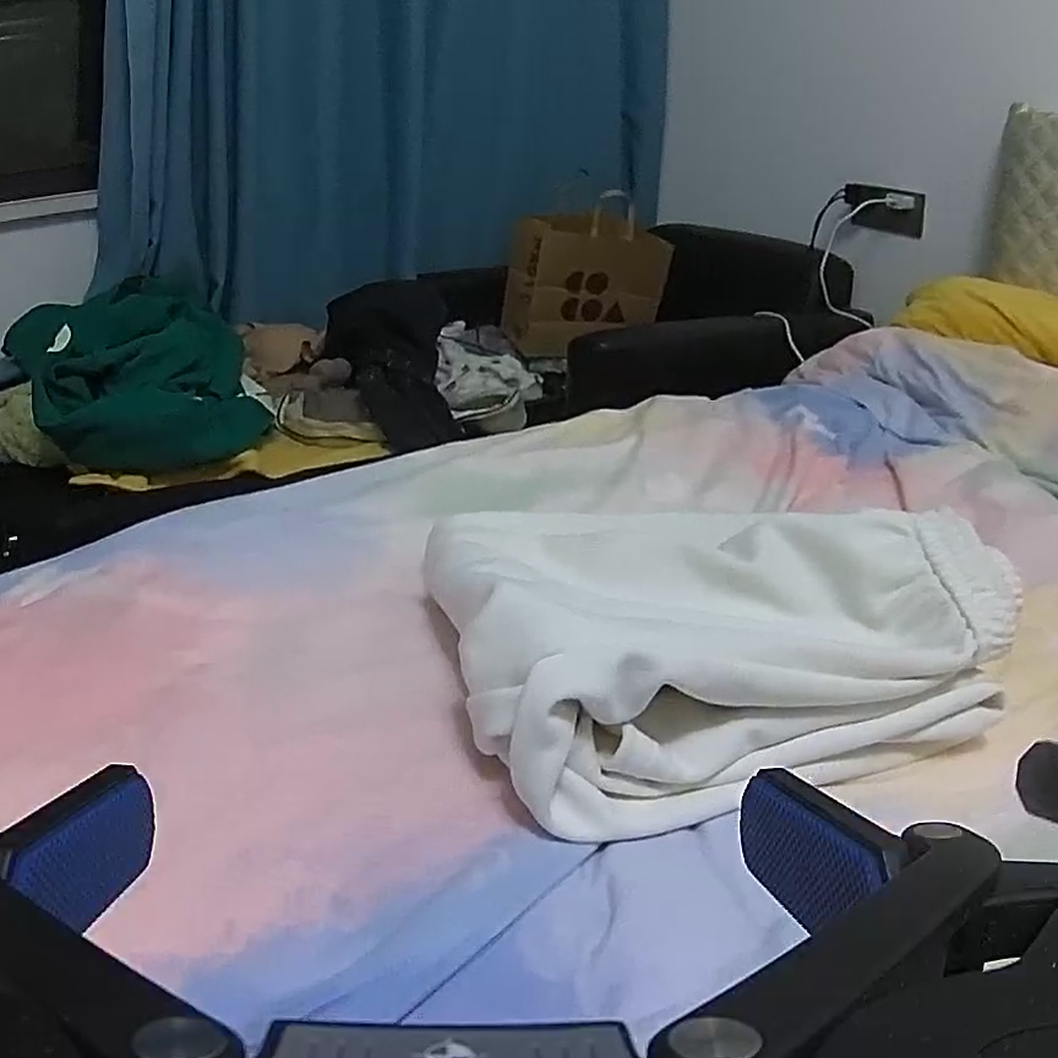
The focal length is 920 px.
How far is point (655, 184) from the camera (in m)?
2.105
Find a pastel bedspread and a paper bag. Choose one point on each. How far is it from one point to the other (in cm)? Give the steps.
Pastel bedspread: at (260, 652), depth ~ 61.7 cm
Paper bag: at (594, 270), depth ~ 180.7 cm
Gap across the image ~ 78.6 cm
Depth gap = 180.7 - 61.7 = 119.0 cm
Straight-line distance = sqrt(gap across the image**2 + depth gap**2) = sqrt(78.6**2 + 119.0**2) = 142.6 cm
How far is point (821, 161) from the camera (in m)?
1.677
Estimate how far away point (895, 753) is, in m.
0.540
